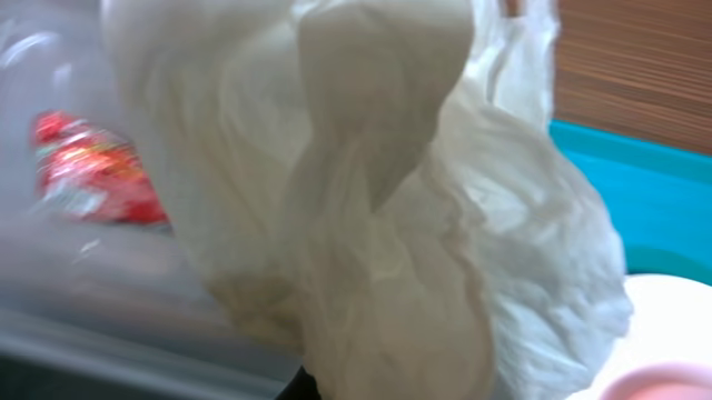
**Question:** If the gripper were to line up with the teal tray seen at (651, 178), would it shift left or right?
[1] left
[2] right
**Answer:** 2

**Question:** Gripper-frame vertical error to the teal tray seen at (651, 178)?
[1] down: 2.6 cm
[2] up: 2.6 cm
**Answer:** 1

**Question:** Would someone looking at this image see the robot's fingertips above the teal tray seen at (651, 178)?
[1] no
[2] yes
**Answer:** 1

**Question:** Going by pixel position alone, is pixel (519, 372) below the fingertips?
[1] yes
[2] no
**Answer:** 1

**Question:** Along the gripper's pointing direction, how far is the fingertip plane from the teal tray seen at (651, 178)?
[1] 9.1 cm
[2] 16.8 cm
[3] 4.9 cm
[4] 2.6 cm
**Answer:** 2

